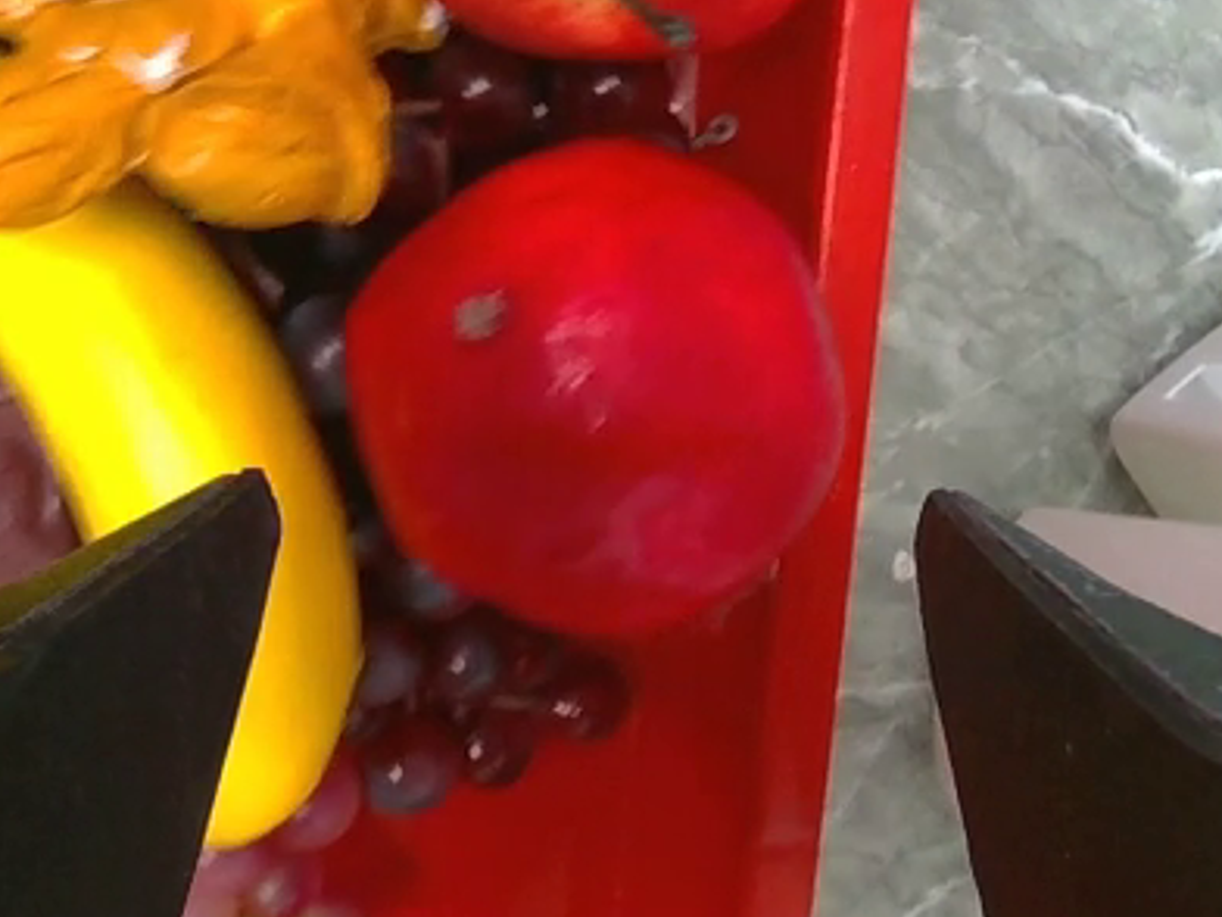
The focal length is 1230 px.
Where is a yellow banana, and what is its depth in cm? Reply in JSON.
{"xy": [151, 375], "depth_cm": 17.6}
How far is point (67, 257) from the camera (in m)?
0.174
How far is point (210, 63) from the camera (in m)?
0.165
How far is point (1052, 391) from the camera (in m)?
0.305
